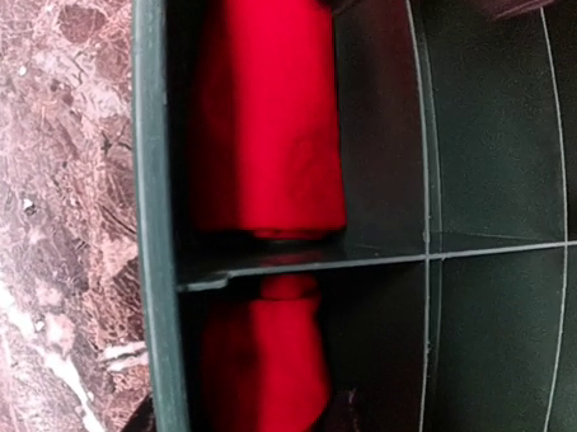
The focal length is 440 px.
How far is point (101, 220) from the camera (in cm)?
14.1
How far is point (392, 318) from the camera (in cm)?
11.1
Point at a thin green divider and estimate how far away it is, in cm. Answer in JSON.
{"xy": [502, 310], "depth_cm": 13.8}
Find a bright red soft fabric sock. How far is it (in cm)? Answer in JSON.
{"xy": [264, 130], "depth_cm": 10.5}
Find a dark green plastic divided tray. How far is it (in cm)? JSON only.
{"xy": [493, 280], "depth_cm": 14.2}
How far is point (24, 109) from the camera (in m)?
0.130
